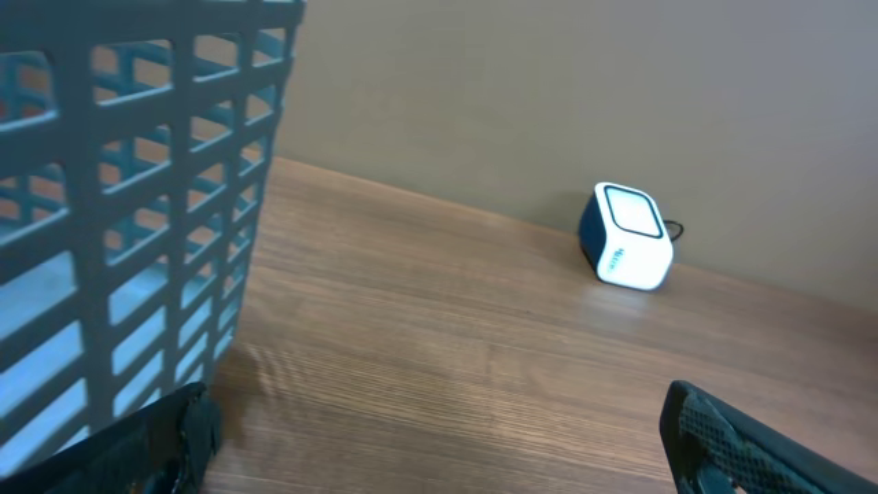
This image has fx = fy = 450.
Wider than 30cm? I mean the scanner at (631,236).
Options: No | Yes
No
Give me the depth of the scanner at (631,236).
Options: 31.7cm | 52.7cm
52.7cm
